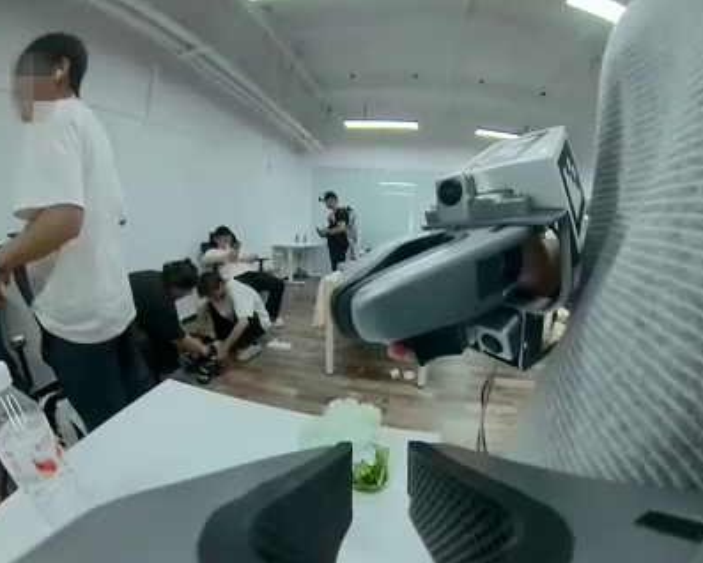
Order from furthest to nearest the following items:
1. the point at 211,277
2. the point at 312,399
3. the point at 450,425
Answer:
the point at 211,277, the point at 312,399, the point at 450,425

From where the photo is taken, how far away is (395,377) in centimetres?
197.2

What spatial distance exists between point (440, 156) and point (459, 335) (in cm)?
532.7

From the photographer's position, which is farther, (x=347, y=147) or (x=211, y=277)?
(x=347, y=147)

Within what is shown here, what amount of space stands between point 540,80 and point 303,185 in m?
4.582

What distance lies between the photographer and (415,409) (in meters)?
1.600

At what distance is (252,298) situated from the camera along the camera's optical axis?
2341mm

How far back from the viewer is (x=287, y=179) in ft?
15.925

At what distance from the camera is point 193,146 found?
2.811 m

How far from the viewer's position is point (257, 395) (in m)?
1.765

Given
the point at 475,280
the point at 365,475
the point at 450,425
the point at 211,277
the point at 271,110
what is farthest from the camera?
the point at 271,110

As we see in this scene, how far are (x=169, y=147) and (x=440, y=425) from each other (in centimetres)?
358.5

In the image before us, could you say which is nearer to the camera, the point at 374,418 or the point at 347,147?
the point at 374,418

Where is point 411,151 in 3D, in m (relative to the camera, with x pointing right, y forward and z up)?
(1.099, 4.782, 2.497)

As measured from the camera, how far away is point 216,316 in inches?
94.99

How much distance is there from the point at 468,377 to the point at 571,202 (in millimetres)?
2162

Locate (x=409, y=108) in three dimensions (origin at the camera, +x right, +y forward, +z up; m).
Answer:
(1.045, 4.612, 3.323)

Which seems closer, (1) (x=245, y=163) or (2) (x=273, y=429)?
(2) (x=273, y=429)

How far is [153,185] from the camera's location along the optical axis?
2.387 metres

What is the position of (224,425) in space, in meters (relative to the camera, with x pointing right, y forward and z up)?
(-0.235, 0.420, -0.253)

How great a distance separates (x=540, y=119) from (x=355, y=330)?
19.986 ft

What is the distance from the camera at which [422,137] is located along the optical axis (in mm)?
4708

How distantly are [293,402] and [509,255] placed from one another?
183.6cm
